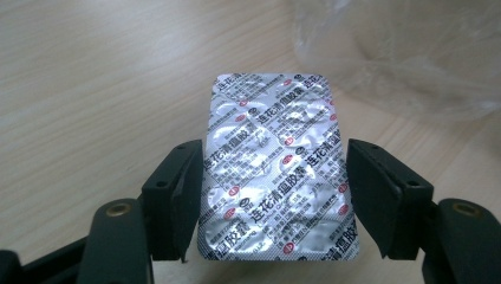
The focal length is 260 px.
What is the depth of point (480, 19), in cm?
12.7
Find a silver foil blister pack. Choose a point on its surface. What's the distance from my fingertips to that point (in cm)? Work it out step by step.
Where the fingertips would meet: pixel (272, 159), depth ~ 11.4 cm
Silver foil blister pack: pixel (277, 215), depth ~ 8.6 cm
Forward = object depth - fingertip depth = 8.6 - 11.4 = -2.8 cm
Right of the fingertips ~ -0.1 cm
Down from the fingertips ~ 1.7 cm
Distance = sqrt(forward**2 + right**2 + down**2) = sqrt((-2.8)**2 + (-0.1)**2 + 1.7**2) = 3.3 cm
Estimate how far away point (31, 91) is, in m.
0.166
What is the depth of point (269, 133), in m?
0.099
